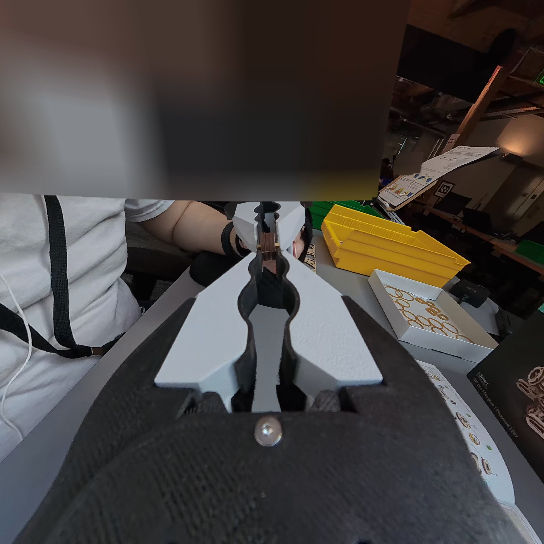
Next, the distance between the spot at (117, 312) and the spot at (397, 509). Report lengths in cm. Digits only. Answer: 32.5
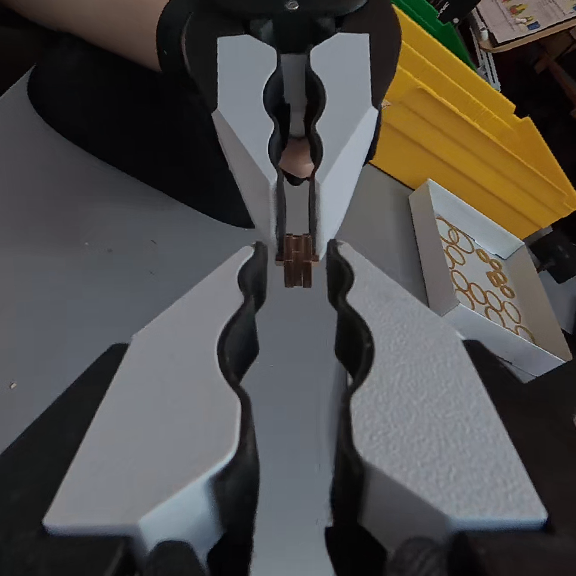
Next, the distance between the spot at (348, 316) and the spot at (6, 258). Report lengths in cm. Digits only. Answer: 20.7
